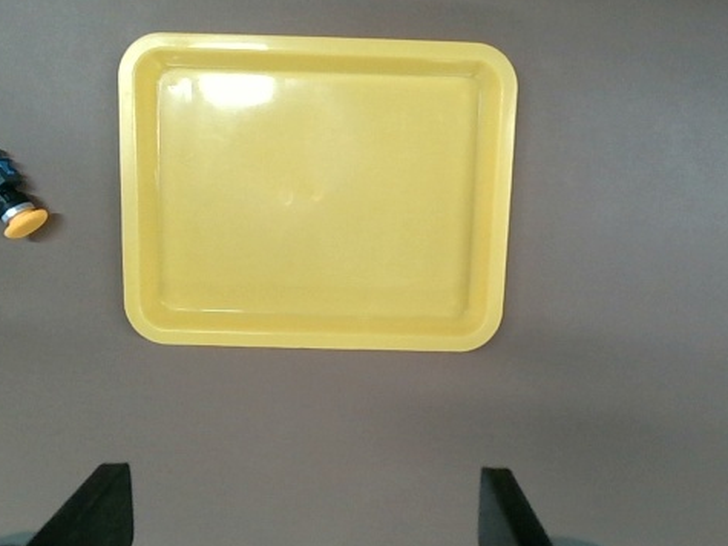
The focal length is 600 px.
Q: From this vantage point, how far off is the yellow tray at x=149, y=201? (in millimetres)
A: Somewhere near 520 millimetres.
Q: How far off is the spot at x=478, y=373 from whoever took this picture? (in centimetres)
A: Approximately 56.4 centimetres.
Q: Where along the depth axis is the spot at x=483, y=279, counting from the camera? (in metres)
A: I'd say 0.532 metres.
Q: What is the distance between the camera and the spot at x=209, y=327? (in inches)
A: 20.8 inches, roughly.
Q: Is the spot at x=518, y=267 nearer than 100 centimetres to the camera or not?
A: Yes
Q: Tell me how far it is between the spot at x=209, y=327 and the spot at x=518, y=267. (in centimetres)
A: 28.7 centimetres
